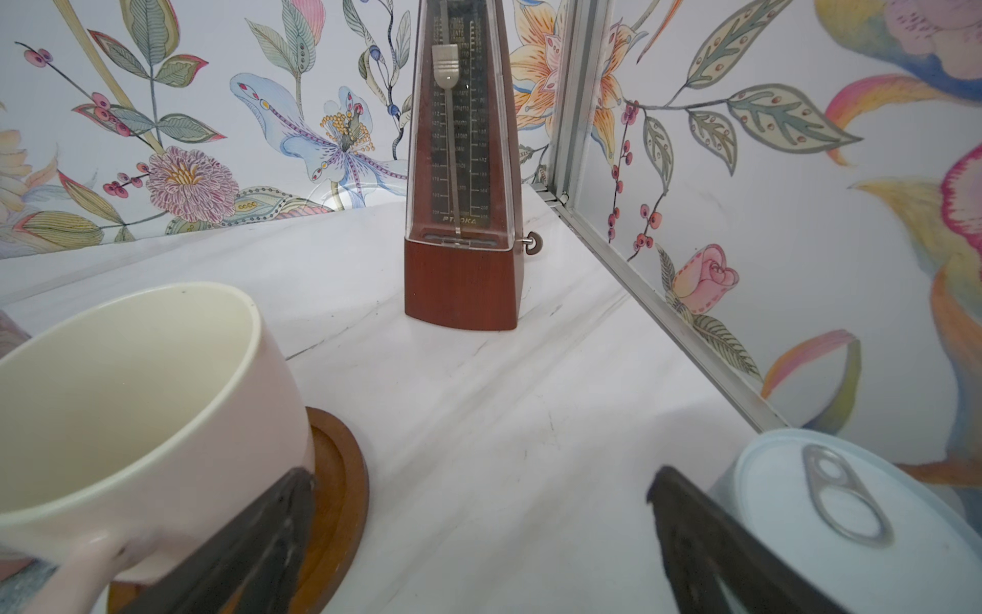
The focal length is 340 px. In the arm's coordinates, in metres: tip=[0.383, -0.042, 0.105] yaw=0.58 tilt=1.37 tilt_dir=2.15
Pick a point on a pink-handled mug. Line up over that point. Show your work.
Pink-handled mug: at (133, 398)
Going straight down, the gripper lands at: (477, 590)
Gap right in the image ≈ -0.138 m
Gap up in the image ≈ 0.043 m
Image right, in the arm's axes = (cos(yaw), sin(yaw)) = (cos(0.58), sin(0.58)) = (0.836, 0.548)
Image up, in the arm's axes = (-sin(yaw), cos(yaw)) = (-0.548, 0.836)
Move = gap right × image right + gap up × image up = -0.138 × (0.836, 0.548) + 0.043 × (-0.548, 0.836) = (-0.139, -0.040) m
Goal = tip + move = (0.383, -0.042) + (-0.139, -0.040) = (0.244, -0.082) m
Distance to move = √((-0.139)² + (-0.040)²) = 0.145 m
Lined up already (within 0.02 m)? 0.145 ≥ 0.02, so no
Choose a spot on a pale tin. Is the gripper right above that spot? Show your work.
Pale tin: at (851, 531)
Going straight down, the gripper lands at: (477, 590)
Gap right in the image ≈ 0.127 m
Gap up in the image ≈ -0.001 m
Image right, in the arm's axes = (cos(yaw), sin(yaw)) = (cos(0.58), sin(0.58)) = (0.836, 0.548)
Image up, in the arm's axes = (-sin(yaw), cos(yaw)) = (-0.548, 0.836)
Move = gap right × image right + gap up × image up = 0.127 × (0.836, 0.548) + (-0.001) × (-0.548, 0.836) = (0.107, 0.069) m
Goal = tip + move = (0.383, -0.042) + (0.107, 0.069) = (0.490, 0.027) m
Distance to move = √(0.107² + 0.069²) = 0.127 m
Lined up (within 0.02 m)? 0.127 ≥ 0.02, so no
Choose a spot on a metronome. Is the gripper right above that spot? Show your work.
Metronome: at (462, 213)
Going straight down, the gripper lands at: (477, 590)
Gap right in the image ≈ -0.008 m
Gap up in the image ≈ 0.172 m
Image right, in the arm's axes = (cos(yaw), sin(yaw)) = (cos(0.58), sin(0.58)) = (0.836, 0.548)
Image up, in the arm's axes = (-sin(yaw), cos(yaw)) = (-0.548, 0.836)
Move = gap right × image right + gap up × image up = -0.008 × (0.836, 0.548) + 0.172 × (-0.548, 0.836) = (-0.101, 0.139) m
Goal = tip + move = (0.383, -0.042) + (-0.101, 0.139) = (0.282, 0.097) m
Distance to move = √((-0.101)² + 0.139²) = 0.172 m
Lined up (within 0.02 m)? 0.172 ≥ 0.02, so no
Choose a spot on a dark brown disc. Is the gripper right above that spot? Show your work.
Dark brown disc: at (335, 478)
Going straight down, the gripper lands at: (477, 590)
Gap right in the image ≈ -0.073 m
Gap up in the image ≈ 0.042 m
Image right, in the arm's axes = (cos(yaw), sin(yaw)) = (cos(0.58), sin(0.58)) = (0.836, 0.548)
Image up, in the arm's axes = (-sin(yaw), cos(yaw)) = (-0.548, 0.836)
Move = gap right × image right + gap up × image up = -0.073 × (0.836, 0.548) + 0.042 × (-0.548, 0.836) = (-0.084, -0.005) m
Goal = tip + move = (0.383, -0.042) + (-0.084, -0.005) = (0.299, -0.047) m
Distance to move = √((-0.084)² + (-0.005)²) = 0.084 m
Lined up (within 0.02 m)? 0.084 ≥ 0.02, so no
